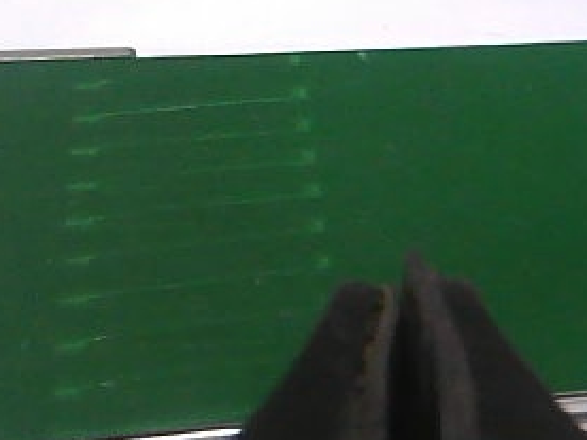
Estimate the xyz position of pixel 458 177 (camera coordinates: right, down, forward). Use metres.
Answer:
(0.056, -0.014, 0.352)

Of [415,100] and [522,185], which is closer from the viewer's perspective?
[522,185]

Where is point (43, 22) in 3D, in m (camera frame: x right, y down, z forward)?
(-0.116, -0.093, 0.495)

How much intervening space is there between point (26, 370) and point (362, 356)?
223mm

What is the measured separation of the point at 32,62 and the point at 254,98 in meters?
0.080

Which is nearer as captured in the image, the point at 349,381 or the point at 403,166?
the point at 349,381

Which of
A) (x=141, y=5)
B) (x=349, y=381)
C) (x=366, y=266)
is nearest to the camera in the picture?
(x=349, y=381)

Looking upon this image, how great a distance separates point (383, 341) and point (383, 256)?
230 millimetres

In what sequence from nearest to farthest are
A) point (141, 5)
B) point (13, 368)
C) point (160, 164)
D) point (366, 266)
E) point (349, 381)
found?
point (349, 381), point (13, 368), point (366, 266), point (160, 164), point (141, 5)

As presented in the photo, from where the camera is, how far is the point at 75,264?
0.329 metres

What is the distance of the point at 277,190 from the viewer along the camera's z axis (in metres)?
0.347

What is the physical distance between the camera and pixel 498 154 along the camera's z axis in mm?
358

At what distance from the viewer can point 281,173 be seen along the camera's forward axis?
35.2 cm

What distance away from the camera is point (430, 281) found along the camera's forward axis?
0.113 m

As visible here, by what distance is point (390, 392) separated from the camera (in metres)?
0.101

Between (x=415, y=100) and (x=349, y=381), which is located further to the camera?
(x=415, y=100)

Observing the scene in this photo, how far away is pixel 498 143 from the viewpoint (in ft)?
1.185

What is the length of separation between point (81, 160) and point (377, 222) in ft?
0.328

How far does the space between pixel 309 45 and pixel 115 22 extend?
92mm

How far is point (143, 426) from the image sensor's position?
296 millimetres

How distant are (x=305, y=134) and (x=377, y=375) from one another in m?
0.269

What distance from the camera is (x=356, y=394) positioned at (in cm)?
9.3

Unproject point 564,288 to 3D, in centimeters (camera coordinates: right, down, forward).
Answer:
(8.5, 2.2, 32.5)
